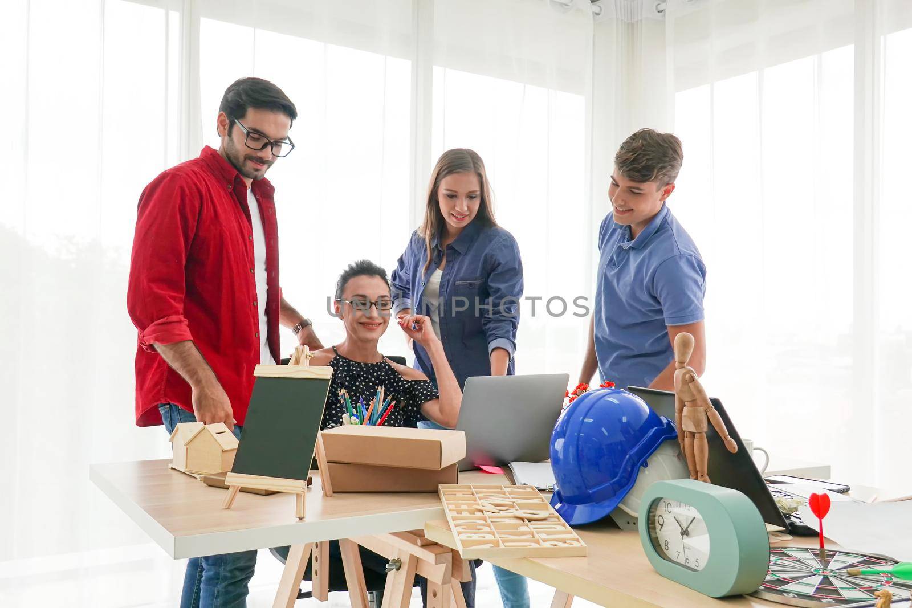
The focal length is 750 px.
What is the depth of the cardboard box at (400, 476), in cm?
131.6
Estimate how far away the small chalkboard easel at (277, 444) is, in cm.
119.2
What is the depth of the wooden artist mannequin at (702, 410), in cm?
105.2
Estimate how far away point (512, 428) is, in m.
1.58
